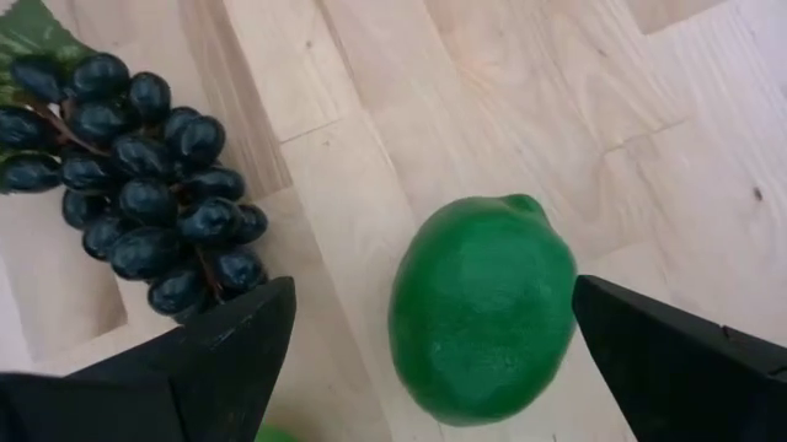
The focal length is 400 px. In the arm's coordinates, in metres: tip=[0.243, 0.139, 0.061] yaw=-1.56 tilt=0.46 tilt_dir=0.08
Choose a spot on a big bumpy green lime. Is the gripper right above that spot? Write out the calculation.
Big bumpy green lime: pixel (480, 314)
Where the gripper would land: (429, 286)
Gap right in the image ≈ 0.015 m
Gap up in the image ≈ -0.008 m
Image right, in the arm's axes = (cos(yaw), sin(yaw)) = (cos(-1.56), sin(-1.56)) = (0.011, -1.000)
Image up, in the arm's axes = (-sin(yaw), cos(yaw)) = (1.000, 0.011)
Move = gap right × image right + gap up × image up = 0.015 × (0.011, -1.000) + (-0.008) × (1.000, 0.011) = (-0.008, -0.015) m
New position = tip + move = (0.243, 0.139) + (-0.008, -0.015) = (0.235, 0.124) m
Distance to move = √((-0.008)² + (-0.015)²) = 0.017 m
Lined up (within 0.02 m)? 0.017 < 0.02, so yes
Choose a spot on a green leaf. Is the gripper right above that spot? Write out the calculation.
Green leaf: pixel (33, 34)
Where the gripper would land: (429, 286)
Gap right in the image ≈ -0.149 m
Gap up in the image ≈ 0.094 m
Image right, in the arm's axes = (cos(yaw), sin(yaw)) = (cos(-1.56), sin(-1.56)) = (0.011, -1.000)
Image up, in the arm's axes = (-sin(yaw), cos(yaw)) = (1.000, 0.011)
Move = gap right × image right + gap up × image up = -0.149 × (0.011, -1.000) + 0.094 × (1.000, 0.011) = (0.092, 0.150) m
New position = tip + move = (0.243, 0.139) + (0.092, 0.150) = (0.335, 0.289) m
Distance to move = √(0.092² + 0.150²) = 0.176 m
Lined up (within 0.02 m)? 0.176 ≥ 0.02, so no
